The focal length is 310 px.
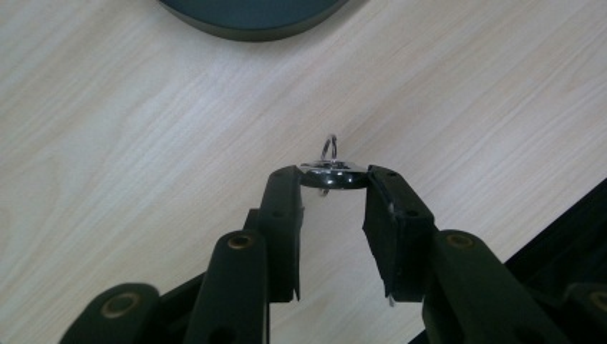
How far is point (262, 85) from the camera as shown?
0.602 feet

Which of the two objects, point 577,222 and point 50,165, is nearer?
point 50,165

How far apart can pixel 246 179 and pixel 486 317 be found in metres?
0.158

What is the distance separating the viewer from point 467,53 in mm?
192

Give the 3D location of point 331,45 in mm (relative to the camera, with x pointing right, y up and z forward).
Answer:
(16, 75, 183)

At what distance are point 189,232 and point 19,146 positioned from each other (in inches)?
4.21

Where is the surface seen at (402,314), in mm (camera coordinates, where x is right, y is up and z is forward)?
(71, -102, 222)

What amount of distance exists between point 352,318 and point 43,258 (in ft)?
0.667

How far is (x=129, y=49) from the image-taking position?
0.566 ft

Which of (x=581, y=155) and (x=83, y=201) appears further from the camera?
(x=581, y=155)

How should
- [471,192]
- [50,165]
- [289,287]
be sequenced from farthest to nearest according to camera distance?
[471,192], [50,165], [289,287]

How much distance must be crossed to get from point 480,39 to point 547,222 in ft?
0.450

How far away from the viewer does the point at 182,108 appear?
0.181 m

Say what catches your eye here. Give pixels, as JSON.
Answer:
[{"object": "small metal key ring", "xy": [329, 172]}]

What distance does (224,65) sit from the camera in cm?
17.9

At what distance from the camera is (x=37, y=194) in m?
0.182

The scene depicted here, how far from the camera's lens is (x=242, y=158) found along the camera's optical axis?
0.624 ft

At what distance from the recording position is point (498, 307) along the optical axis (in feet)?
0.169
